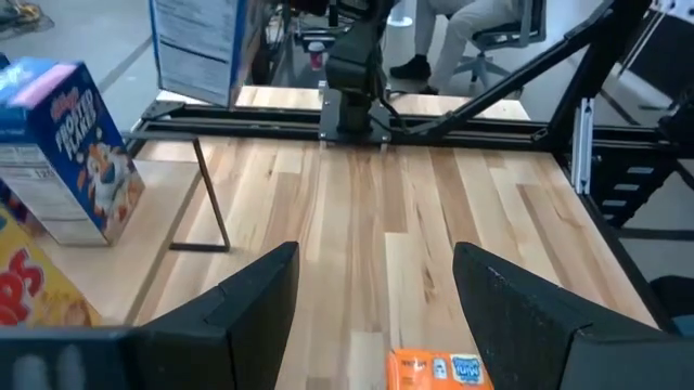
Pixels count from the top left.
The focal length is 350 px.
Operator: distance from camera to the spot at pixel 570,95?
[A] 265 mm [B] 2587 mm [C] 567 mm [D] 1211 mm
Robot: C
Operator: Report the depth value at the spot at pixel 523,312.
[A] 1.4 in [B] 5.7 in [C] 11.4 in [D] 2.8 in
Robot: D
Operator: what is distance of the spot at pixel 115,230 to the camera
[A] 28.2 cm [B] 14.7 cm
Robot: A
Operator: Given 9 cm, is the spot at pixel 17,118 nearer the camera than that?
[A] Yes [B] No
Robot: B
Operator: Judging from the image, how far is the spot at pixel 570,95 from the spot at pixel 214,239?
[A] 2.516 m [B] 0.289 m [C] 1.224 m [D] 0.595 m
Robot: D
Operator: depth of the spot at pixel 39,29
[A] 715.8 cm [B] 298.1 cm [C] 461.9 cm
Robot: B
